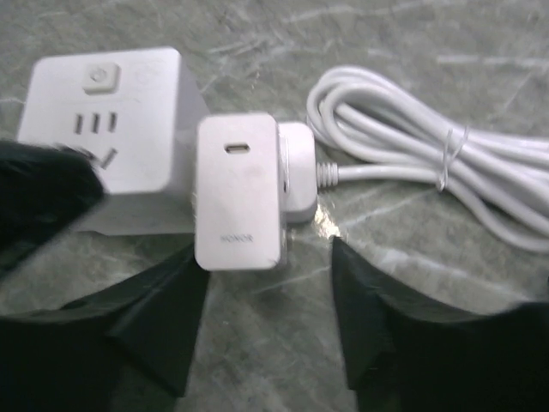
If a tool must reach the plug located at [238, 193] from the side not facing the cube located at [106, 128], is that right or left, from the camera's view?
right
To slide the cube located at [106, 128] until it touches the plug located at [238, 193], which way, right or left, must the cube located at [106, 128] be pushed as seen in the image?
right
Sliding a ruler held flat across the picture from its bottom edge upward, which of the cube located at [106, 128] or the plug located at [238, 193] does the ruler reach first?
the plug
